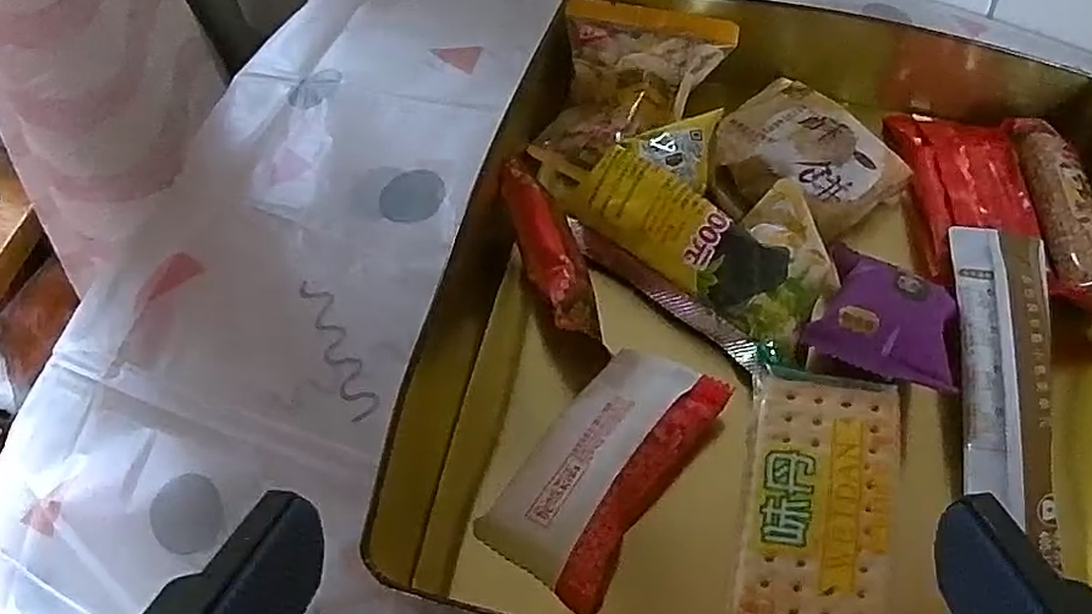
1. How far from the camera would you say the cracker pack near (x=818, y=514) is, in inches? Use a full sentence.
The range from the camera to the cracker pack near (x=818, y=514) is 8.3 inches.
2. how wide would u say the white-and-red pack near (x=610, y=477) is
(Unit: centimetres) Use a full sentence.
To fit around the white-and-red pack near (x=610, y=477), the fingers should spread 4.1 centimetres.
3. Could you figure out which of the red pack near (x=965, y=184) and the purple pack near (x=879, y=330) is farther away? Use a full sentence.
Given the red pack near (x=965, y=184) and the purple pack near (x=879, y=330), the farther one from the lens is the red pack.
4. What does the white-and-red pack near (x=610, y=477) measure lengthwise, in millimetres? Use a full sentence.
The actual length of the white-and-red pack near (x=610, y=477) is close to 86 millimetres.
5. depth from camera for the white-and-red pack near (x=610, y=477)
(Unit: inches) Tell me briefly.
The white-and-red pack near (x=610, y=477) sits 8.9 inches from the camera.
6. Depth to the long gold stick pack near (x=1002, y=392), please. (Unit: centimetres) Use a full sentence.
Along the camera's viewing axis, the long gold stick pack near (x=1002, y=392) is 24.1 centimetres out.
